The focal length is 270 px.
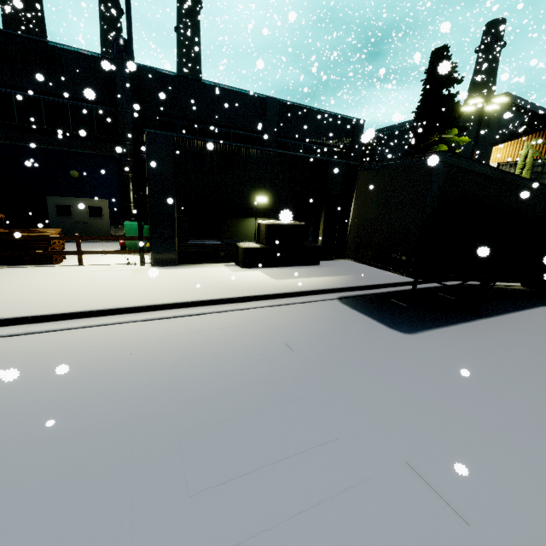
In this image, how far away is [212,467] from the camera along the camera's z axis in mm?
3064

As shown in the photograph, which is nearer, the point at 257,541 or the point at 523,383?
the point at 257,541

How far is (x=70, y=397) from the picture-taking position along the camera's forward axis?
3980mm

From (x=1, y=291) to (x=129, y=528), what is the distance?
25.8 ft

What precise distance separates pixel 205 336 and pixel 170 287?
3.14m

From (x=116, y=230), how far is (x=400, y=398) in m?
18.0

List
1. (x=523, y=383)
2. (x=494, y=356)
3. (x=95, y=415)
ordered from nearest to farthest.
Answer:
1. (x=95, y=415)
2. (x=523, y=383)
3. (x=494, y=356)

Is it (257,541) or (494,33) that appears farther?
(494,33)

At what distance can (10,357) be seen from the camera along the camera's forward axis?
4863mm

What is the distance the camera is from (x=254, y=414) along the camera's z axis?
3.88 meters

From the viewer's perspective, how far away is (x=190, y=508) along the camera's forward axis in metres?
2.66

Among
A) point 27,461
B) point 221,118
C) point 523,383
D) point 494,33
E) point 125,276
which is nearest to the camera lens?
point 27,461

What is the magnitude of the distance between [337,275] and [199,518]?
9700mm

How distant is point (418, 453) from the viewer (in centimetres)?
339

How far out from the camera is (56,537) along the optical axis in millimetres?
2365

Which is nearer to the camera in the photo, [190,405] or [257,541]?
[257,541]

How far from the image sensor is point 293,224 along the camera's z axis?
39.3 feet

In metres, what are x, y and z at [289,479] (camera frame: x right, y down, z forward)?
(0.18, 2.25, 2.98)

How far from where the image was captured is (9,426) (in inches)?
135

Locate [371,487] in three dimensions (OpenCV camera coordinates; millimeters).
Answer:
(1060, 2309, 2938)

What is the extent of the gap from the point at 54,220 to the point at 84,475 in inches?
689

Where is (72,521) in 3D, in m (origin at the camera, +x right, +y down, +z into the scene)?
(-1.82, 2.26, 2.48)

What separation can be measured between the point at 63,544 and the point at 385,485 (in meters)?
3.08
